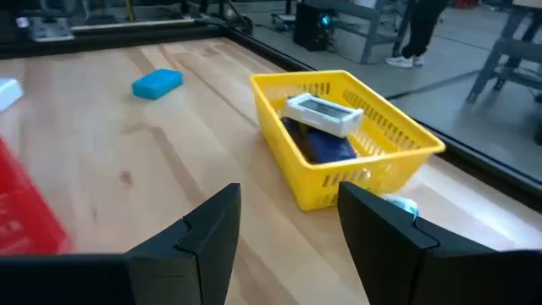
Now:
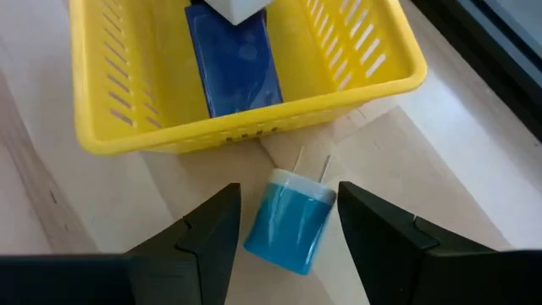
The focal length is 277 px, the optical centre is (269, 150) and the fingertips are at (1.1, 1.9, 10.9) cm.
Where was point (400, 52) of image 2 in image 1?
[423, 137]
